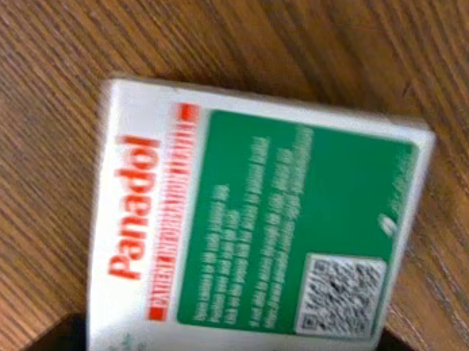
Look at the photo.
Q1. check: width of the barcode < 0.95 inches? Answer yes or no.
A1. Yes

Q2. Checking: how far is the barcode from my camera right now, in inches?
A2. 2.9 inches

